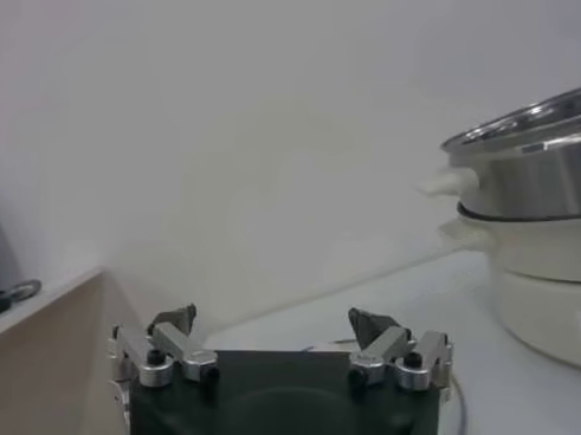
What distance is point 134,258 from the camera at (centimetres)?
76.2
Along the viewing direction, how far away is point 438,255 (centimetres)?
73.4
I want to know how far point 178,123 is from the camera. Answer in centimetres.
71.5
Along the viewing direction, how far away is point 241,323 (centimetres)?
75.1
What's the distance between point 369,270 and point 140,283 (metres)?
0.456
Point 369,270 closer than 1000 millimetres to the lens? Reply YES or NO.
YES
